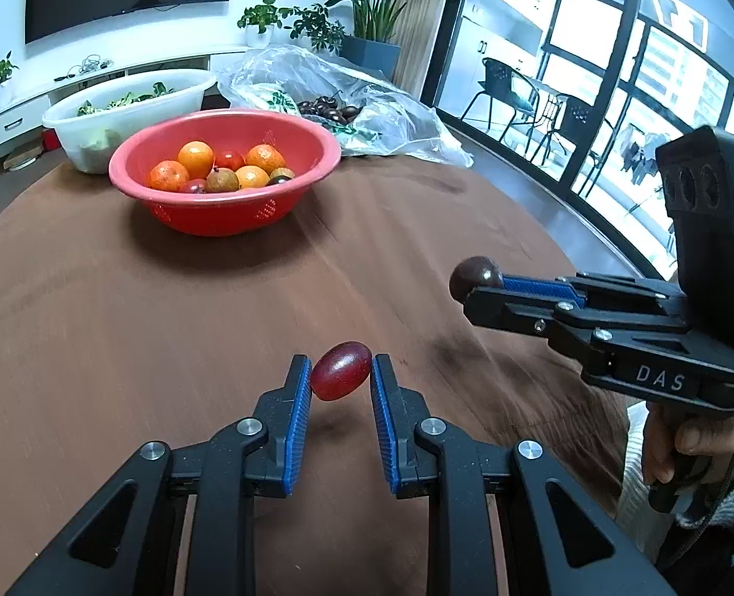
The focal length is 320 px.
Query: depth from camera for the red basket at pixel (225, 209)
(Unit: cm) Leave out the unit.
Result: 18.5
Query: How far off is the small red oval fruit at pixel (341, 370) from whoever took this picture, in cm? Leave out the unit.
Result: 11.9
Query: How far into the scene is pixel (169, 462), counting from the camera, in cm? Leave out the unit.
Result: 6.1
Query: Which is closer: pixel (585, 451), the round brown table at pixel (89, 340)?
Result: round brown table at pixel (89, 340)
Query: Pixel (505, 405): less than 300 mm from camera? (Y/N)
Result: Y
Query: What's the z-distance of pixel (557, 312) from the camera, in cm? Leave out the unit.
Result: 12.0
